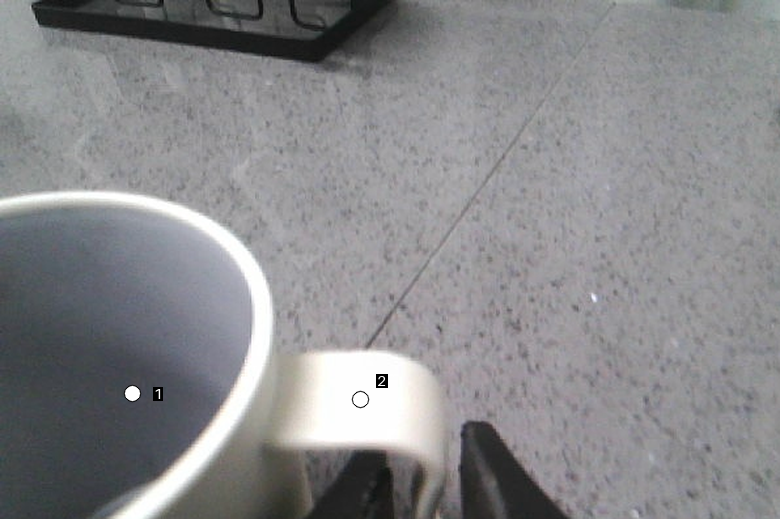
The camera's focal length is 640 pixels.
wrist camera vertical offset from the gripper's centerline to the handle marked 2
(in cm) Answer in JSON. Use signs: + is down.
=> {"down_cm": -2.3}
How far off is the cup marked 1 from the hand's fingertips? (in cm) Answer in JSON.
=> {"estimate_cm": 7.4}
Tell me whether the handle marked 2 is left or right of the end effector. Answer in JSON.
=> {"estimate": "left"}
